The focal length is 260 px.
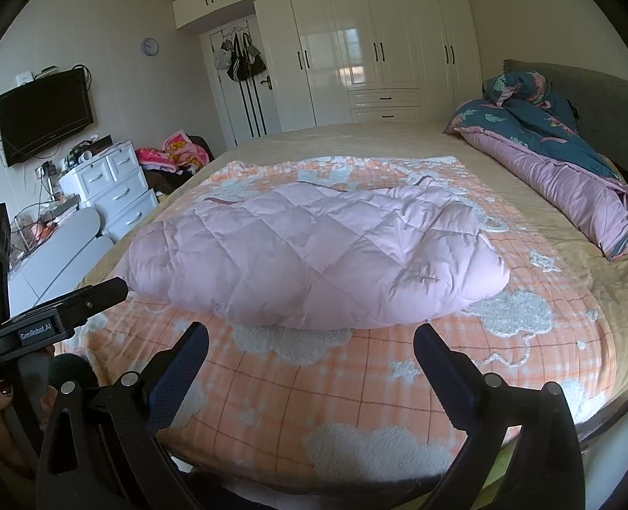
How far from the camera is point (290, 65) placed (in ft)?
7.047

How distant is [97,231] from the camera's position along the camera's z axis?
1044 millimetres

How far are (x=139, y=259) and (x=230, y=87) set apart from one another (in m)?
3.431

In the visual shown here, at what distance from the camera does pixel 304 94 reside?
7.692ft

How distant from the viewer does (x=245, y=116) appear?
118.53 inches

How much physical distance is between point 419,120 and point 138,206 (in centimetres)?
276.7

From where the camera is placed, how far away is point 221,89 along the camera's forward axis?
277.4cm

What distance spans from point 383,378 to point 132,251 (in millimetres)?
415

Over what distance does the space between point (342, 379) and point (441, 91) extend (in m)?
2.949

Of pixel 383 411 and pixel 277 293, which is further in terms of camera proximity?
pixel 277 293

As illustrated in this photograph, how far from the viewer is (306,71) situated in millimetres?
2179

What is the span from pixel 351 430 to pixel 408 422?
58 mm

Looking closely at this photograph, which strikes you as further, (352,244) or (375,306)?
(352,244)

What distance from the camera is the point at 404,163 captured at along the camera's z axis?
2.575ft

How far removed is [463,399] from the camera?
62 mm

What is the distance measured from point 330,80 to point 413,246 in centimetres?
264.9

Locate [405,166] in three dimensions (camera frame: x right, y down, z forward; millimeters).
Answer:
(299, -290, 758)

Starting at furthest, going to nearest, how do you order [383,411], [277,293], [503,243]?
[503,243] > [277,293] > [383,411]

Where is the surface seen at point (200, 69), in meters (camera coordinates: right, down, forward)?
(-1.500, -2.481, 2.462)

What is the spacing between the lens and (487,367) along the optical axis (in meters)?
0.218

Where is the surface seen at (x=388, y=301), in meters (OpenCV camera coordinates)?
(0.077, 0.048, 0.254)

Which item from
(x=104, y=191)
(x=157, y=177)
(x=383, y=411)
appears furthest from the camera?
(x=157, y=177)

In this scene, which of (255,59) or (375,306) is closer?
(375,306)
